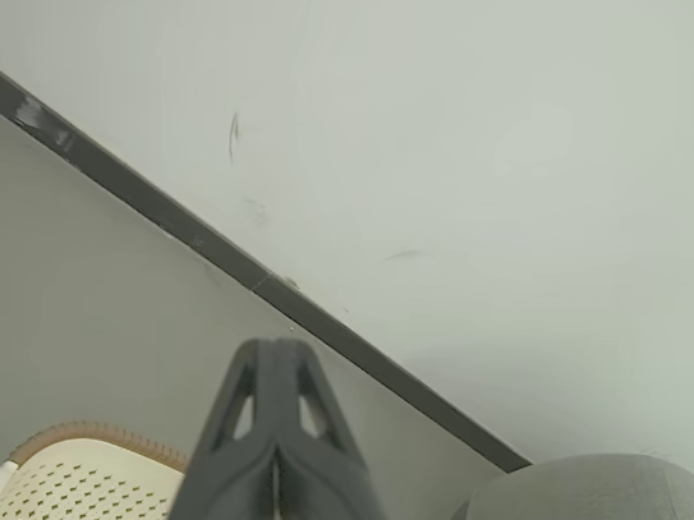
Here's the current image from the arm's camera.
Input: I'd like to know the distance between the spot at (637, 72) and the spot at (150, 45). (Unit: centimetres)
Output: 52.7 centimetres.
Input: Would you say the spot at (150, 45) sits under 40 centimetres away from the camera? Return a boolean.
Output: False
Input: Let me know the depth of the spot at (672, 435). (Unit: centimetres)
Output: 99.4 centimetres.
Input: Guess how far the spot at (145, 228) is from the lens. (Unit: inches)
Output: 31.9 inches.
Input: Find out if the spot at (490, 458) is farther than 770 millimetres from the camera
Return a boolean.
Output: True
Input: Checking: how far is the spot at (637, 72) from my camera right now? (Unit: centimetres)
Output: 68.3 centimetres.
